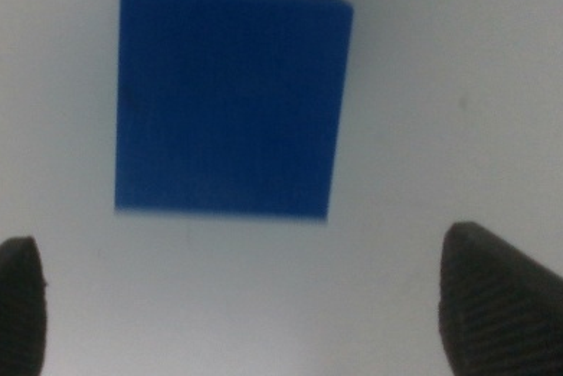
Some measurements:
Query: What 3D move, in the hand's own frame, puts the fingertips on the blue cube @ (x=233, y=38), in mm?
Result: Left: 3 mm; up: 36 mm; forward: 32 mm.
